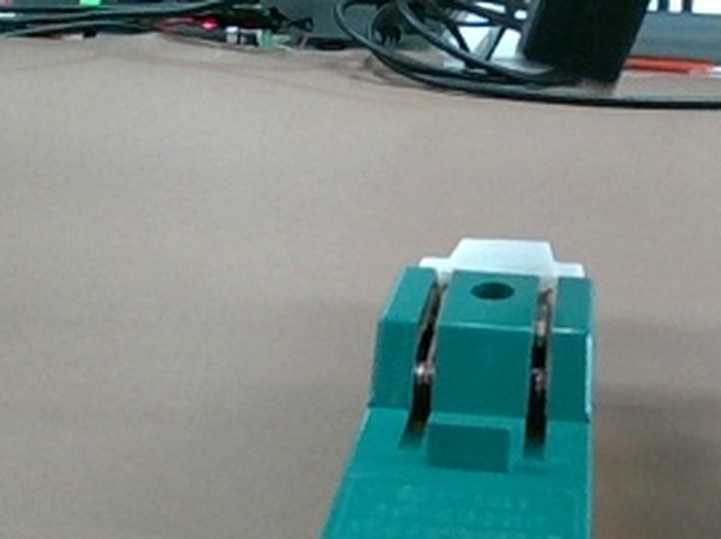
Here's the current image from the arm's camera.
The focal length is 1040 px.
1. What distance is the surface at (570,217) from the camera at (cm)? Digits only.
38.4
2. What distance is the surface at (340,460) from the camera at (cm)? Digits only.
23.8
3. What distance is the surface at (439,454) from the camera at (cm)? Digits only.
17.7
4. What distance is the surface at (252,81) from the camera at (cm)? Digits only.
58.4
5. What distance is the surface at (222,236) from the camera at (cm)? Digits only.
37.2
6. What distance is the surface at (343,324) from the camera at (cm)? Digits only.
30.5
